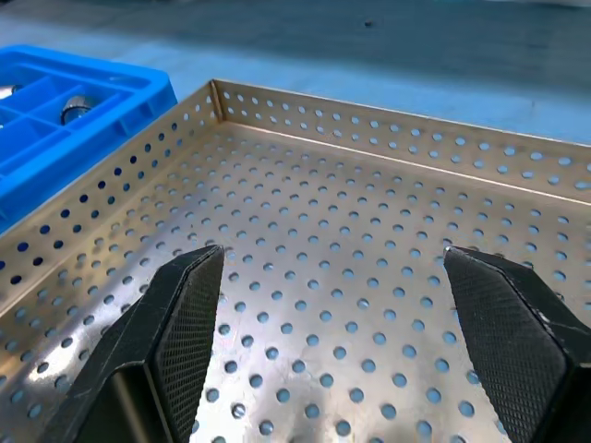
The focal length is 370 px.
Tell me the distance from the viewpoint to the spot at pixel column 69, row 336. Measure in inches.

7.7 inches, roughly.

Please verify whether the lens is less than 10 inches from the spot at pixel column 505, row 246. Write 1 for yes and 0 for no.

1

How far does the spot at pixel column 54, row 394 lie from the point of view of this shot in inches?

Somewhere near 6.9 inches.

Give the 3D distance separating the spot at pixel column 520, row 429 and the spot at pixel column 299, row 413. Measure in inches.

It comes to 4.3 inches.

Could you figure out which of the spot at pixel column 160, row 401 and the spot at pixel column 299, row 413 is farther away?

The spot at pixel column 299, row 413 is deeper.

